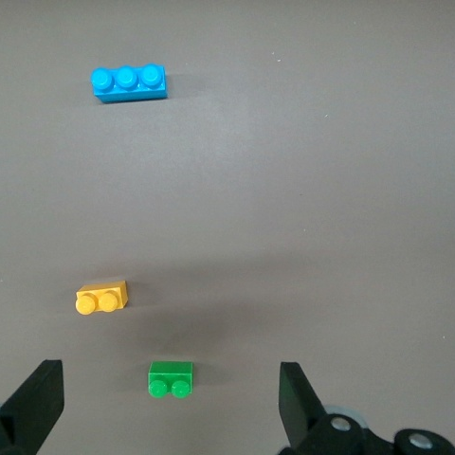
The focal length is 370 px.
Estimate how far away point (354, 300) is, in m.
0.552
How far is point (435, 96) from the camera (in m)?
0.516
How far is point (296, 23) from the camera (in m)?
0.504
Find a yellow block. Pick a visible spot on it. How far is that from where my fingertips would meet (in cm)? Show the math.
Where the fingertips would meet: at (173, 370), depth ≈ 16.4 cm
Yellow block: at (108, 298), depth ≈ 49.6 cm
Forward = object depth − fingertip depth = 49.6 − 16.4 = 33.2 cm
Right of the fingertips ≈ -10.8 cm
Down from the fingertips ≈ 2.8 cm
Total distance = √(forward² + right² + down²) = √(33.2² + (-10.8)² + 2.8²) = 35.0 cm
